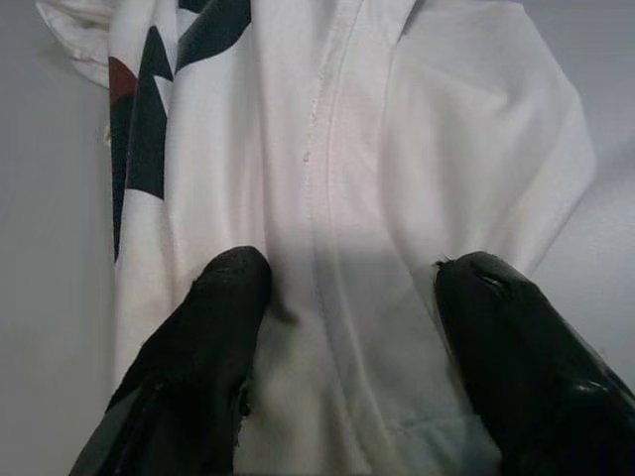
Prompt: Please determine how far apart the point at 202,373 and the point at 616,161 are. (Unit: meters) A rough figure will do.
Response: 0.12 meters

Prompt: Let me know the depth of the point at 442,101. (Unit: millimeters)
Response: 121 millimeters

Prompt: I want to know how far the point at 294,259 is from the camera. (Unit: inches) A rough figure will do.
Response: 4 inches

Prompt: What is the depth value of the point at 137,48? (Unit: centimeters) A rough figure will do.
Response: 14 centimeters

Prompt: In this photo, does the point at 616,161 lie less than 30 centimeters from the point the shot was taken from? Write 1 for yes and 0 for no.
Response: 1

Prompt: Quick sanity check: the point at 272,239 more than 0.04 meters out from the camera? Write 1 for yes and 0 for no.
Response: 1

